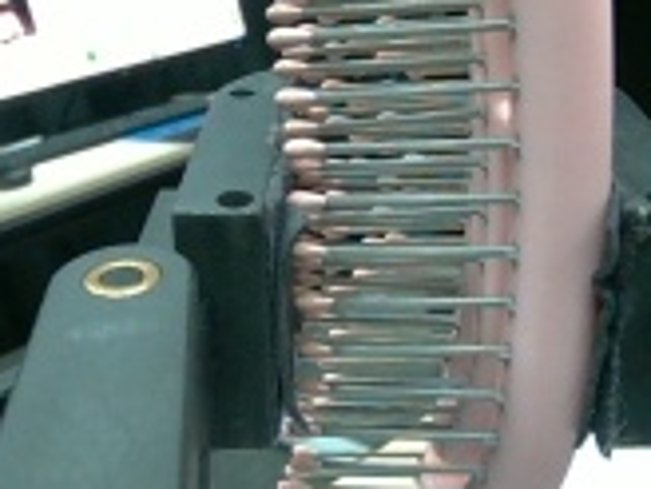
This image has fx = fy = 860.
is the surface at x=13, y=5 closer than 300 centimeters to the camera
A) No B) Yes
B)
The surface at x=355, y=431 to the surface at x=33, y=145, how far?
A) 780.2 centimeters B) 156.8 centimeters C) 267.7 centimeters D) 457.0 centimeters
B)
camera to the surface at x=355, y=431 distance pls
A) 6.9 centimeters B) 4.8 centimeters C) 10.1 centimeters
C)
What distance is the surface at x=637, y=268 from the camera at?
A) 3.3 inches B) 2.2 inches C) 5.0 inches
A)
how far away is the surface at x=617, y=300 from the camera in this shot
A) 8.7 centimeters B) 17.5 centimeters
A)
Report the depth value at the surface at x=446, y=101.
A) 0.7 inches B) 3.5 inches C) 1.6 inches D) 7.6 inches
B)
